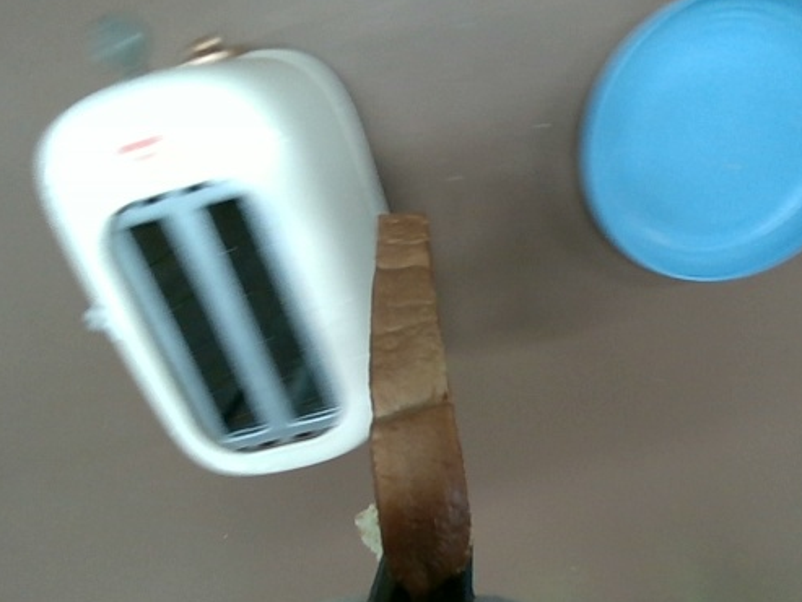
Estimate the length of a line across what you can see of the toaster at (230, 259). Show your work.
True size: about 21.8 cm
Opposite edges: (171, 70), (296, 467)
Size in pixels = sqrt((296 - 171)^2 + (467 - 70)^2) = 416 px
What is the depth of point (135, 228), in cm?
31.3
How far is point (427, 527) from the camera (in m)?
0.137
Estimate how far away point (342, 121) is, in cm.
40.5
